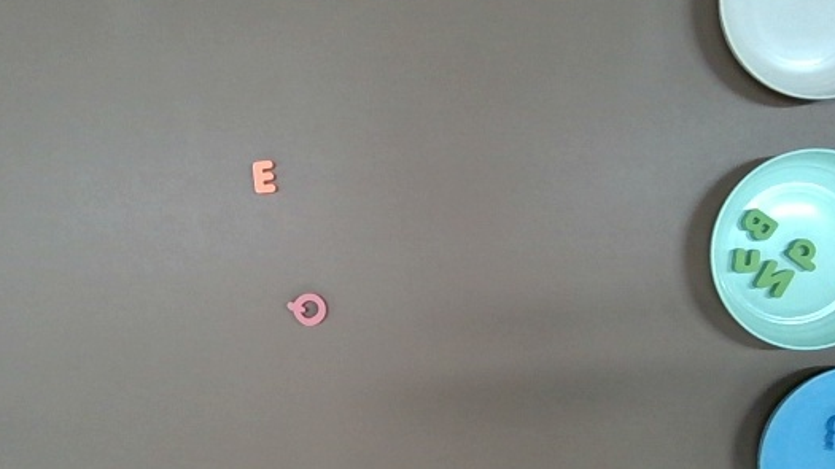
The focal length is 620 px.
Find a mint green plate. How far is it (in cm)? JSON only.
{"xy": [792, 232], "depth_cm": 62.1}
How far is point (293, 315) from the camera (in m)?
0.628
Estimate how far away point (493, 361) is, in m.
0.633
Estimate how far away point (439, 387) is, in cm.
63.5
